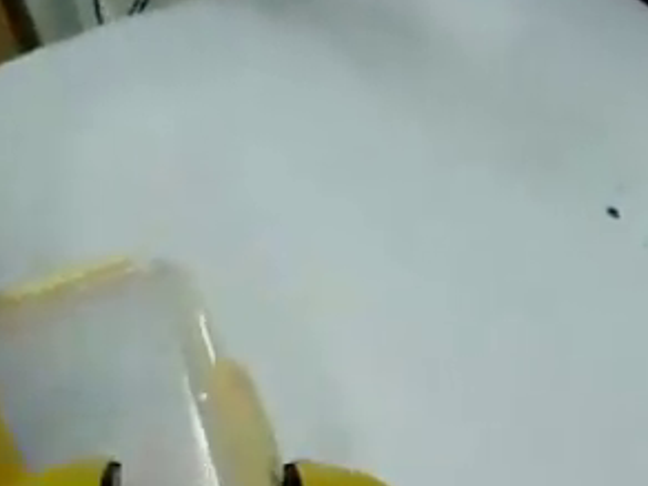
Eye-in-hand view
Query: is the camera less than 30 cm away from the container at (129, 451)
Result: yes
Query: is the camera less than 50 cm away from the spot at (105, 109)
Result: yes
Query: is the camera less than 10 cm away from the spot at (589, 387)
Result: no
